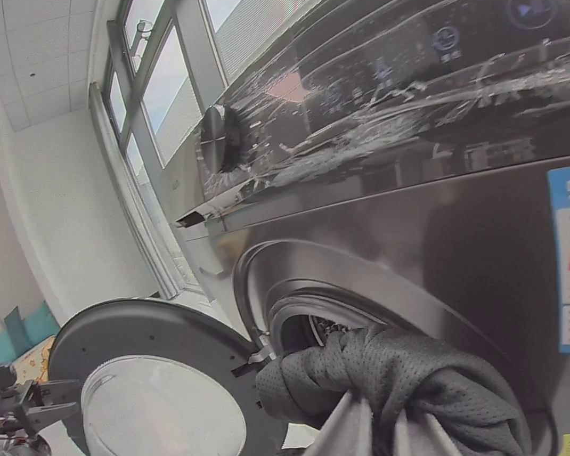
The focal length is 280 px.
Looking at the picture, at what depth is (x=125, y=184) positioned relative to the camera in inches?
130.82

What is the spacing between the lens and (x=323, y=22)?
0.14 meters

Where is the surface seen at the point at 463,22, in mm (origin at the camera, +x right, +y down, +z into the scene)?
(66, -88, 82)

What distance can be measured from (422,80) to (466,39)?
0.03 metres

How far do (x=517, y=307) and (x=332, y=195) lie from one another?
13.4cm

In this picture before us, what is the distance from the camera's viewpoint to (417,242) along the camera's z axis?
0.15 m

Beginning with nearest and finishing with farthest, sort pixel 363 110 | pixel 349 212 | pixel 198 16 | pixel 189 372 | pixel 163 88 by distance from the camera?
pixel 363 110 → pixel 349 212 → pixel 189 372 → pixel 198 16 → pixel 163 88

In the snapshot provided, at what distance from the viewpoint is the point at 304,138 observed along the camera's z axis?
0.17 metres

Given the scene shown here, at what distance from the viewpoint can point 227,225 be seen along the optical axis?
322 mm

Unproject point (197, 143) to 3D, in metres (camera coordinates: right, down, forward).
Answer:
(-0.098, -0.092, 0.308)

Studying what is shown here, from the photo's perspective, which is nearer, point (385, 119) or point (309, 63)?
point (385, 119)

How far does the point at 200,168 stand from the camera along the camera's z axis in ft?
1.03

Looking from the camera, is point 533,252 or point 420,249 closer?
point 533,252

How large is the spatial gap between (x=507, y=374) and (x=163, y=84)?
2388 millimetres

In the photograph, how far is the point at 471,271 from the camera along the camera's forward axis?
0.13m

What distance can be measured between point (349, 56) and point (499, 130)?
8.6 cm

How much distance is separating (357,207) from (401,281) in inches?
2.32

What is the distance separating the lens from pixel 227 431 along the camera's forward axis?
0.44 meters

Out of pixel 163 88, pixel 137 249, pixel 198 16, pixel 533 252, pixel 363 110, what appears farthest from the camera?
pixel 137 249

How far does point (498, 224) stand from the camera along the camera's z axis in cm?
10.5

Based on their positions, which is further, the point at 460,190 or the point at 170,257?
the point at 170,257

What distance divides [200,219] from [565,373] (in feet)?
1.33

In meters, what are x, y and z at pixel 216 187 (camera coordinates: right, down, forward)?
(-0.071, -0.041, 0.292)
